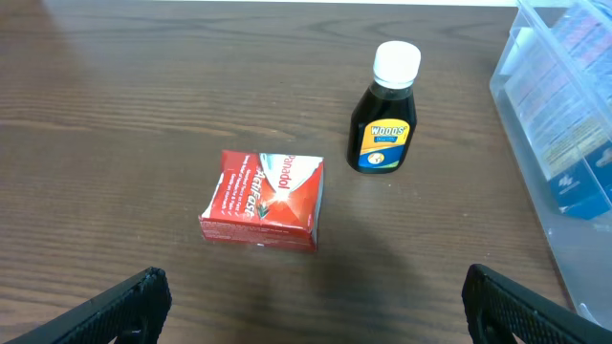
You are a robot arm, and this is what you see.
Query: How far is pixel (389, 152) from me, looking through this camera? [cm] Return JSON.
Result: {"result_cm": 26.1}
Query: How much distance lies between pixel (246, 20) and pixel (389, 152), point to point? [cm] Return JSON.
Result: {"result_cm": 36.7}
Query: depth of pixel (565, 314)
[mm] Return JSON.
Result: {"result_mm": 64}
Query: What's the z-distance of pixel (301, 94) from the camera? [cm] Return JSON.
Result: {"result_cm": 36.5}
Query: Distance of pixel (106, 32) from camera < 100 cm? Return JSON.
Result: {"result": true}
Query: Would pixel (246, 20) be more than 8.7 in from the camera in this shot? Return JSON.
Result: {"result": true}
